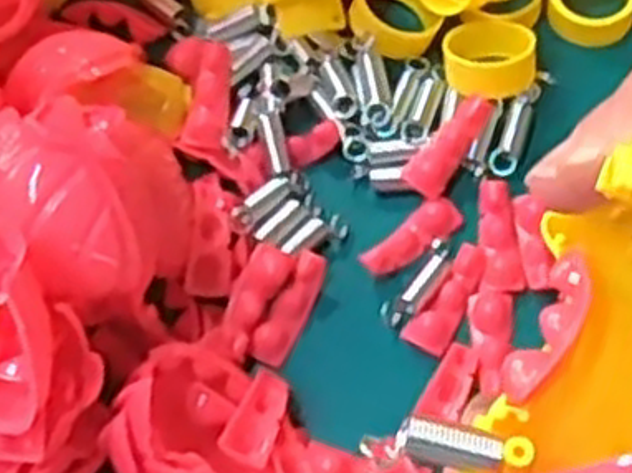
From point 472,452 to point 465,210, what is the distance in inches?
5.19

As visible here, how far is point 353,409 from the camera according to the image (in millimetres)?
294

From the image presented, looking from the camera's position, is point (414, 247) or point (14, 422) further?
point (414, 247)

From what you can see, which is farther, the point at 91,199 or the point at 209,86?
the point at 209,86

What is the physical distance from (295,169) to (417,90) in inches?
1.60

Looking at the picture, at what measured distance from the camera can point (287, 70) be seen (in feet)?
1.073

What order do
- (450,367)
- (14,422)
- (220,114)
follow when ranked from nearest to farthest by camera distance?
(14,422) < (450,367) < (220,114)

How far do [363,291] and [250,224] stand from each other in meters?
0.034

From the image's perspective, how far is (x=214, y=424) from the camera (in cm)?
27.4

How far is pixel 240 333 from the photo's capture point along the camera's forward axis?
0.291 m

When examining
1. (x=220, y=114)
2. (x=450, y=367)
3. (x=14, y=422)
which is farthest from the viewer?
(x=220, y=114)

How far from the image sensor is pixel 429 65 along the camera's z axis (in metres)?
0.322

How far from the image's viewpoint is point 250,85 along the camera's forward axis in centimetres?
32.5

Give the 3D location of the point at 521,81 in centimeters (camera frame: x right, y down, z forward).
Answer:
(5.6, -4.2, 30.9)

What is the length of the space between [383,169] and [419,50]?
0.038 m

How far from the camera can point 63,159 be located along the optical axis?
250 mm

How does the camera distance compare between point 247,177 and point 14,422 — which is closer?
point 14,422

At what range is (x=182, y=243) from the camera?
0.295 metres

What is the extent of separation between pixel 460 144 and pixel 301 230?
0.156 feet

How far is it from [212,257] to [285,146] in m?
0.037

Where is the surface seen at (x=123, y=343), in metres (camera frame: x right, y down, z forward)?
(-0.047, 0.026, 0.294)

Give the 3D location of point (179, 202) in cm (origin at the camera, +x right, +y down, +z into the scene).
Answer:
(-3.4, -0.9, 29.8)

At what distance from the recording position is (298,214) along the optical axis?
1.002 ft
